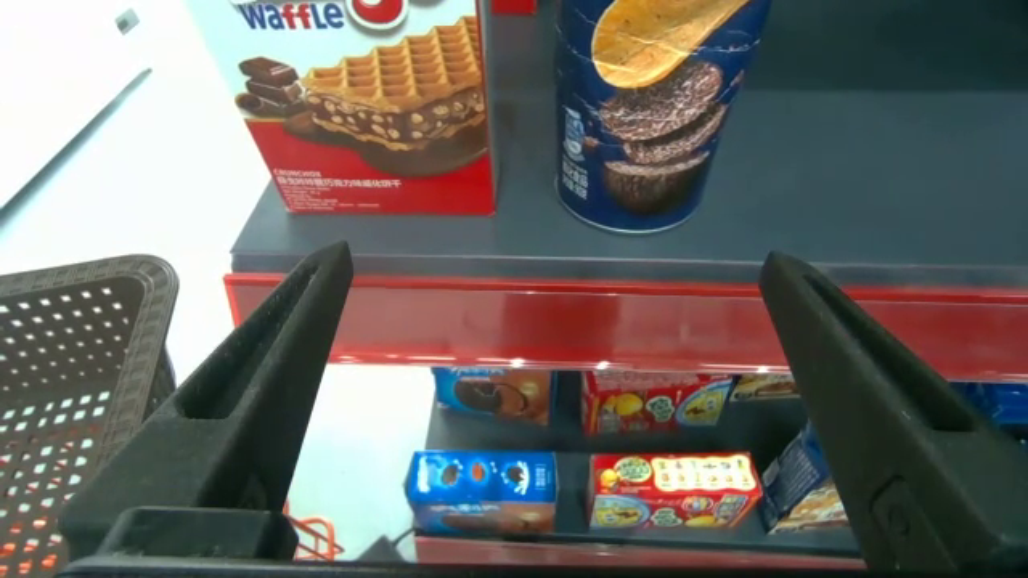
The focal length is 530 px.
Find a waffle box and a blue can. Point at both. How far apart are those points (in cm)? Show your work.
Waffle box: at (355, 73), depth ~ 18.6 cm
Blue can: at (654, 55), depth ~ 17.2 cm
Offset in the image plane ~ 10.3 cm
Depth offset = 18.6 - 17.2 = 1.4 cm
Straight-line distance = sqrt(offset in the image plane**2 + depth offset**2) = sqrt(10.3**2 + 1.4**2) = 10.4 cm
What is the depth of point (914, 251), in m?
0.213
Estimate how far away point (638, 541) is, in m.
0.516
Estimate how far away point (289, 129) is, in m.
0.204
